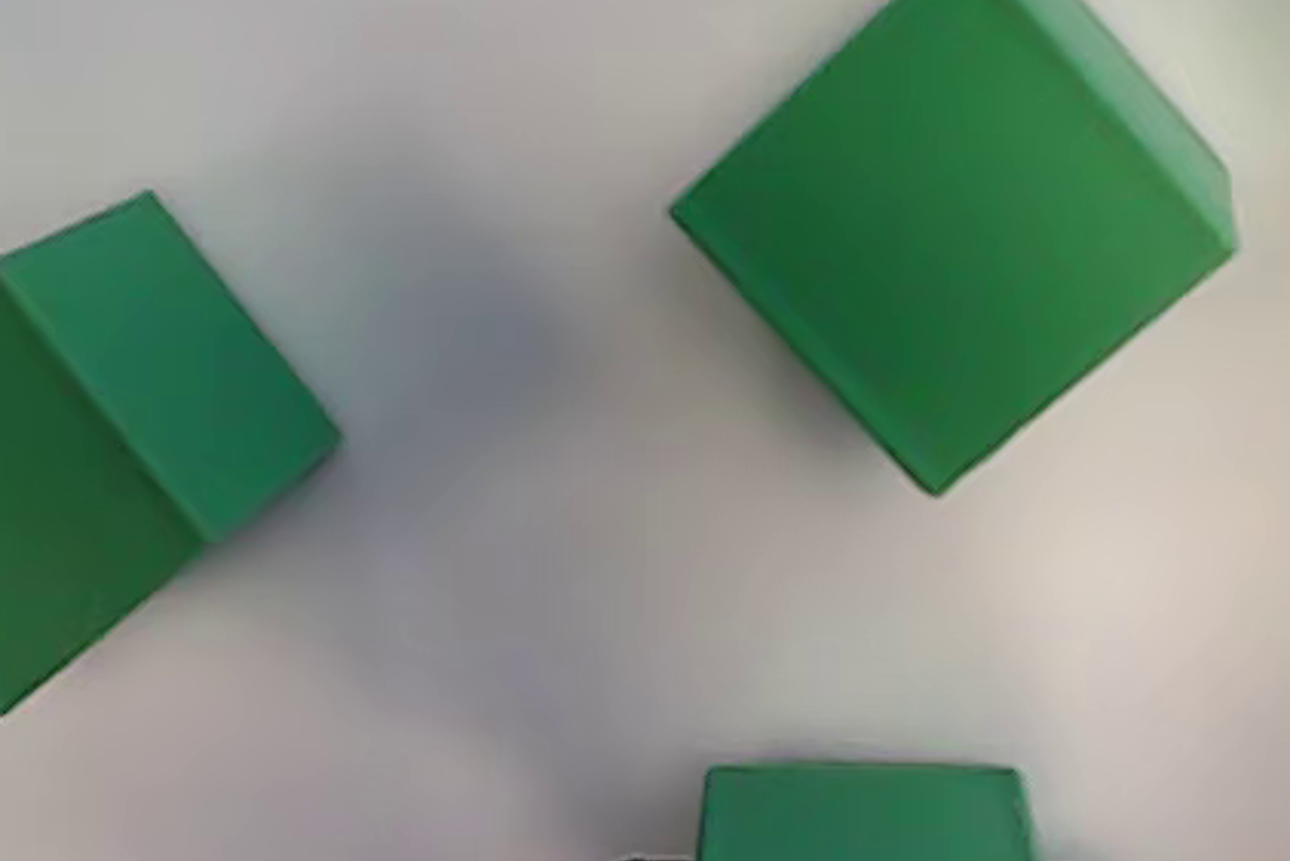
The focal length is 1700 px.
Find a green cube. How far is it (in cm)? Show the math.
Pixel: (975, 200)
Edges: (832, 59), (1101, 356)
Apparent size = √((1101 - 832)² + (356 - 59)²) = 401 px
Actual size ≈ 1.9 cm
Distance from the camera = focal length × actual size / apparent size = 1700 × 1.9 / 401 = 8.1 cm
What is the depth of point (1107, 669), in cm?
10.4
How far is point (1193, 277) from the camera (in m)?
0.08
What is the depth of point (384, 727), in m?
0.12
